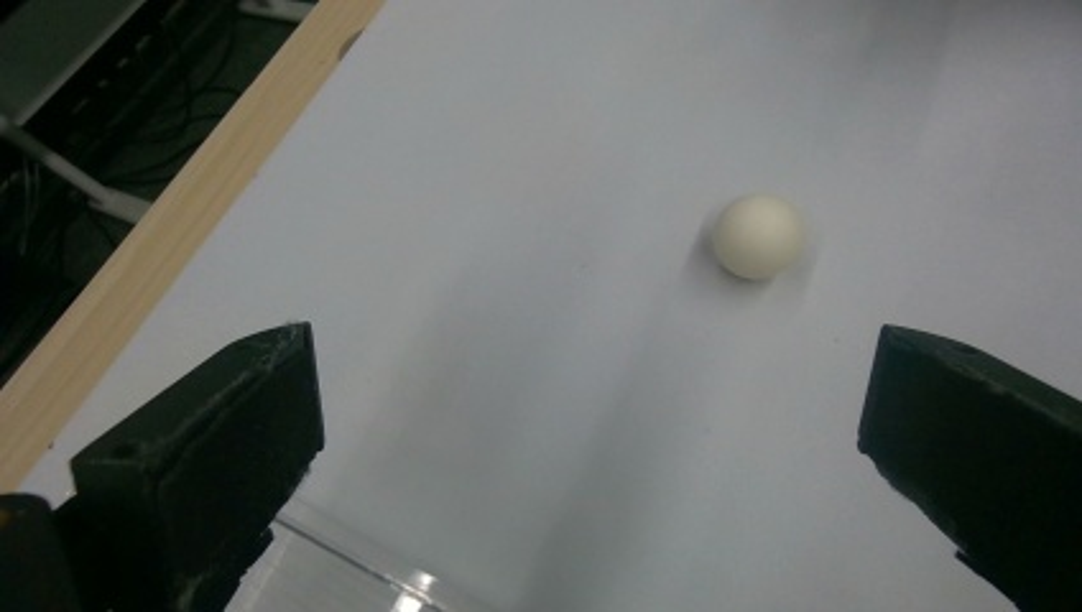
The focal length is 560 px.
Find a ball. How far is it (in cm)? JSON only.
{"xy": [759, 235], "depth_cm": 24.6}
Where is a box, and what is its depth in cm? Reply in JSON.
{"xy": [345, 575], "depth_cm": 25.3}
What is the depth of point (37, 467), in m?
0.319
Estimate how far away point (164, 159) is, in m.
1.500
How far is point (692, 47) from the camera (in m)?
0.356
